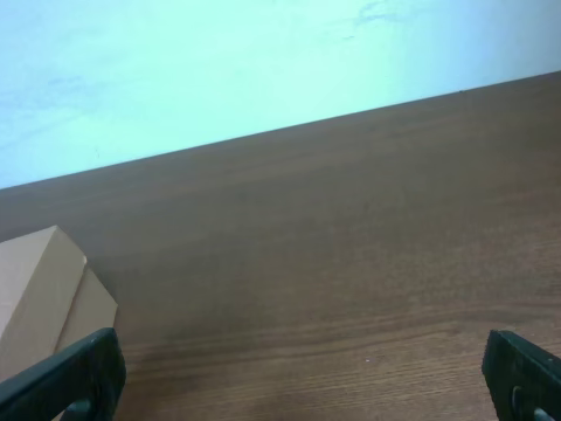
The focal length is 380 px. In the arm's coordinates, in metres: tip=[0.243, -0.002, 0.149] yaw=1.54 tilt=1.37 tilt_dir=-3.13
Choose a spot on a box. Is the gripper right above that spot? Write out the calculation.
Box: pixel (20, 285)
Spot straight below the gripper: below the image
Error right in the image ≈ -0.202 m
Error up in the image ≈ 0.110 m
Image right, in the arm's axes = (cos(yaw), sin(yaw)) = (cos(1.54), sin(1.54)) = (0.031, 1.000)
Image up, in the arm's axes = (-sin(yaw), cos(yaw)) = (-1.000, 0.031)
Move = error right × image right + error up × image up = -0.202 × (0.031, 1.000) + 0.110 × (-1.000, 0.031) = (-0.116, -0.199) m
Target = tip + move = (0.243, -0.002) + (-0.116, -0.199) = (0.127, -0.201) m
Distance to move = √((-0.116)² + (-0.199)²) = 0.230 m
Lined up (within 0.02 m)? 0.230 ≥ 0.02, so no
